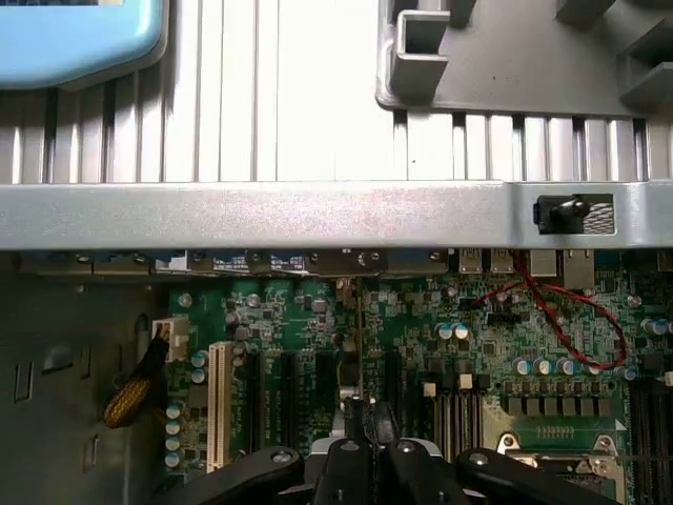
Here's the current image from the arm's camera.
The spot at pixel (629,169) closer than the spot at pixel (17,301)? no
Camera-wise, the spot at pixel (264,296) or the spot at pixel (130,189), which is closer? the spot at pixel (130,189)
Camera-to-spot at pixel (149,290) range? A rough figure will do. I'd estimate 243 mm.
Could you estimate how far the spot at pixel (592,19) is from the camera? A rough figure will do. That's 270 mm.
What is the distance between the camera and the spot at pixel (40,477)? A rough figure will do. It's about 157 mm away.
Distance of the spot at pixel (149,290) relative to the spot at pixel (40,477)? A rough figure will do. About 107 mm, straight-line.
